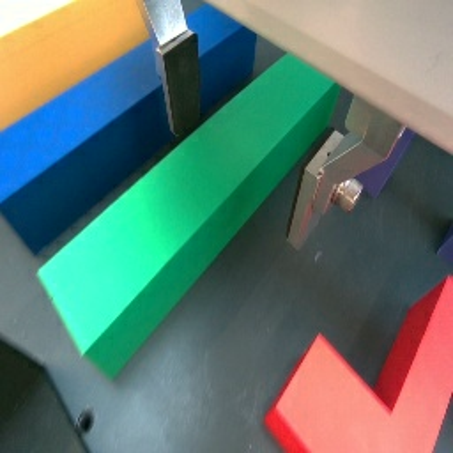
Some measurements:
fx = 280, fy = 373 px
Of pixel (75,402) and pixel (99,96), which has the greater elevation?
pixel (99,96)
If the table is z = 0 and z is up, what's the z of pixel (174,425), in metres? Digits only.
0.000
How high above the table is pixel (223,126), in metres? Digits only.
0.036
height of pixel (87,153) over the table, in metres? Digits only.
0.030
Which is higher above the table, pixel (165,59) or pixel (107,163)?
pixel (165,59)
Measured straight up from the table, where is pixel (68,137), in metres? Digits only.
0.036
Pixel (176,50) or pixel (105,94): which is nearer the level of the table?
pixel (105,94)
